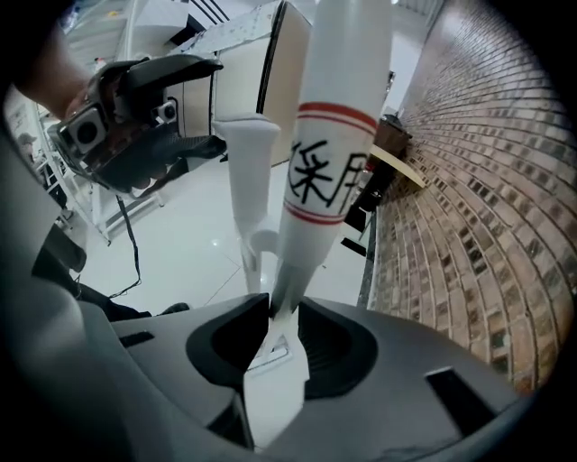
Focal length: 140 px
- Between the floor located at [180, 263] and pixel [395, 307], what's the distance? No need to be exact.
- 49 inches.
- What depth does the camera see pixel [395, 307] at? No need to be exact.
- 20 inches.
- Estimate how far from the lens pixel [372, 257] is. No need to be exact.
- 39 inches.
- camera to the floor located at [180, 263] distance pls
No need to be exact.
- 29 inches.
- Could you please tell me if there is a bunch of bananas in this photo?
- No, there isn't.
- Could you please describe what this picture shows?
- A gripper's wide-angle camera view shows a white cylindrical object with red bands and black characters held between dark jaws, with a brick-patterned wall on the right, a pale floor, and a person's hand near another dark gripper-like device on the left.
